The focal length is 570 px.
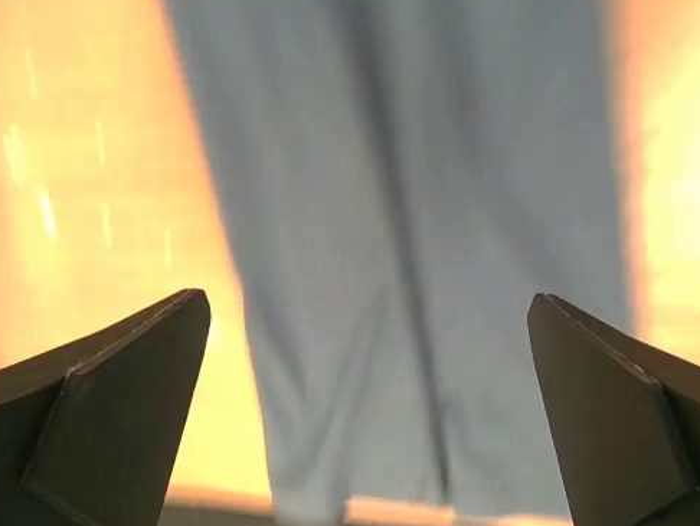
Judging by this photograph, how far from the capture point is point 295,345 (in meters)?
0.361

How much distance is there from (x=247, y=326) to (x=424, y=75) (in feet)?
0.630

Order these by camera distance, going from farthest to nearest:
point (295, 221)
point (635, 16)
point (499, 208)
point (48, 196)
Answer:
point (48, 196) → point (295, 221) → point (499, 208) → point (635, 16)

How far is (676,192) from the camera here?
0.271 metres

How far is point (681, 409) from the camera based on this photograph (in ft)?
0.246

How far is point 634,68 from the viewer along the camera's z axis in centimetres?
25.9

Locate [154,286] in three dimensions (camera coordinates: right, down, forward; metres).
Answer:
(-0.131, 0.015, 0.387)

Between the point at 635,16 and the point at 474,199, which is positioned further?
the point at 474,199

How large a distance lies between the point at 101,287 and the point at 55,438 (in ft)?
1.127

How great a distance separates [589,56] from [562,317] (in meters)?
0.192

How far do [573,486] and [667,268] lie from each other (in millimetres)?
209

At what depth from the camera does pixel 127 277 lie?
392 millimetres

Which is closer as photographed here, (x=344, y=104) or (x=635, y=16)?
(x=635, y=16)

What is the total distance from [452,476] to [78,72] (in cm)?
34.5

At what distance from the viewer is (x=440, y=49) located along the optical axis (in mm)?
282

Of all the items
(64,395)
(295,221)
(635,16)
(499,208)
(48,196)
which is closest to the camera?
(64,395)

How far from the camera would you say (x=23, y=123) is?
0.377 metres

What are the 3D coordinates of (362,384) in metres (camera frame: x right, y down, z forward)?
(0.008, 0.075, 0.354)

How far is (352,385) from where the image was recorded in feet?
1.171

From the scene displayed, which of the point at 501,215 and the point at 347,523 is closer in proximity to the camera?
the point at 501,215

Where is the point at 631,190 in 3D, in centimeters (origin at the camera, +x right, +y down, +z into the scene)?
(14.2, -3.6, 27.7)

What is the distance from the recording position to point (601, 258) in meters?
0.292

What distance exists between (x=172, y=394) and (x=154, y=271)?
27.0 cm
